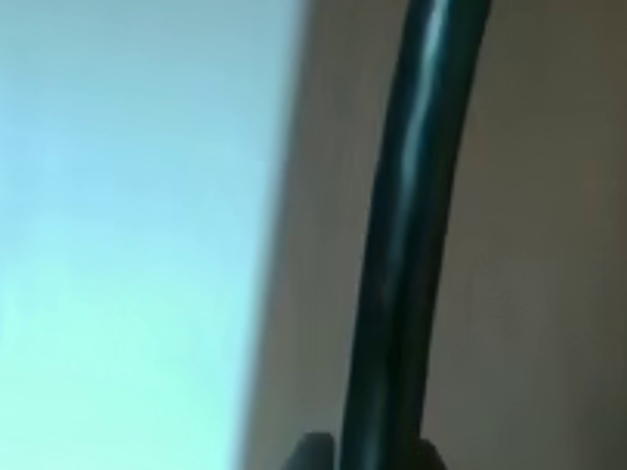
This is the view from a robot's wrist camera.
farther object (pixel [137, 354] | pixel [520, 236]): pixel [137, 354]
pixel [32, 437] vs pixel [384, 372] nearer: pixel [384, 372]
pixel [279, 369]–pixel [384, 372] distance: 43.1 centimetres
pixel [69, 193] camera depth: 48.6 centimetres
